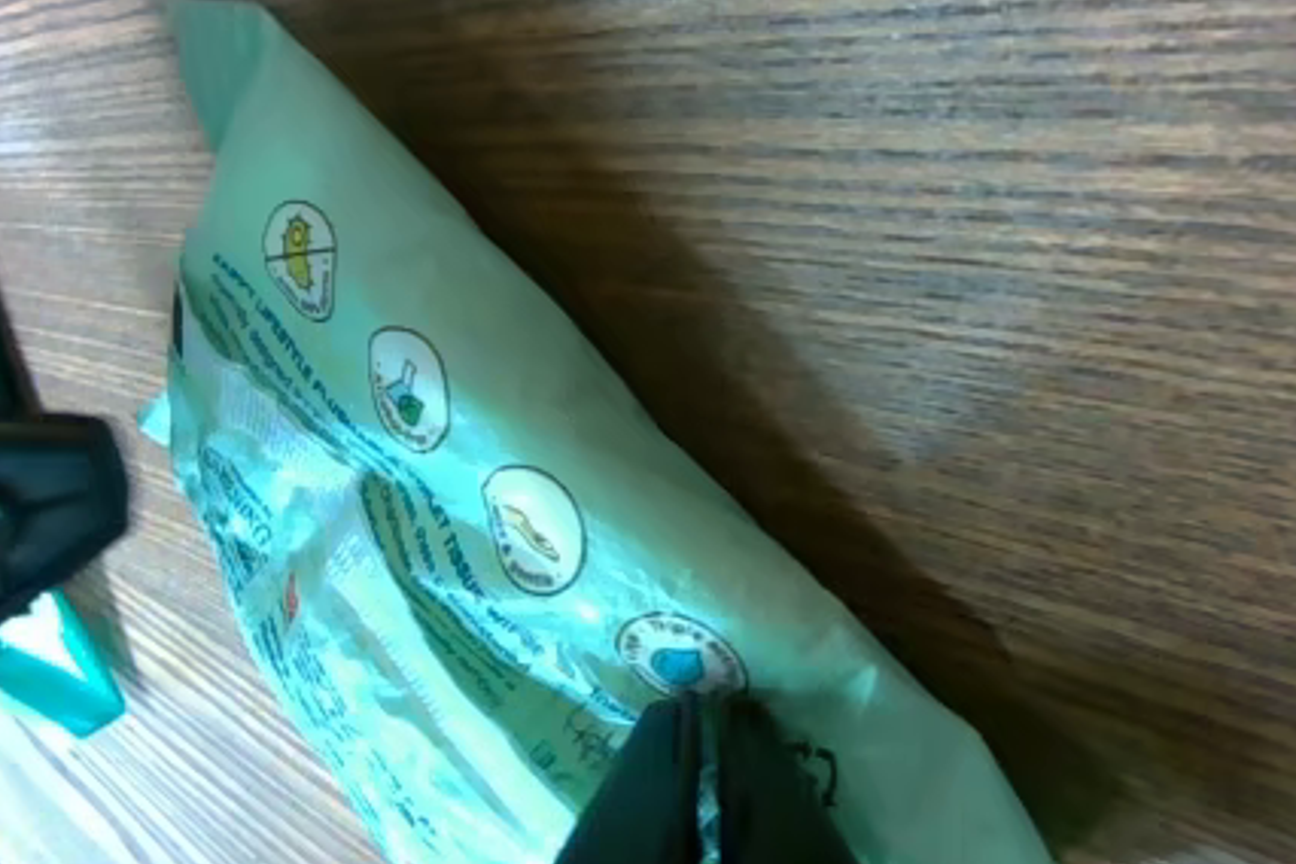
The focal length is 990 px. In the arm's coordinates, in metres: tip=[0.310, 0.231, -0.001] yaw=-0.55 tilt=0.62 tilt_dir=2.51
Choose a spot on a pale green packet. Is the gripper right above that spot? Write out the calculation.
Pale green packet: at (500, 570)
Going straight down, the gripper lands at: (793, 663)
Offset right in the picture: about -0.021 m
Offset up in the picture: about 0.015 m
Picture right, in the arm's axes = (cos(yaw), sin(yaw)) = (cos(-0.55), sin(-0.55)) = (0.853, -0.523)
Picture up, in the arm's axes = (-sin(yaw), cos(yaw)) = (0.523, 0.853)
Move = offset right * picture right + offset up * picture up = -0.021 * (0.853, -0.523) + 0.015 * (0.523, 0.853) = (-0.010, 0.024) m
Goal = tip + move = (0.310, 0.231) + (-0.010, 0.024) = (0.300, 0.255) m
Distance to move = sqrt((-0.010)^2 + 0.024^2) = 0.026 m
Lined up (within 0.02 m)? 0.026 >= 0.02, so no
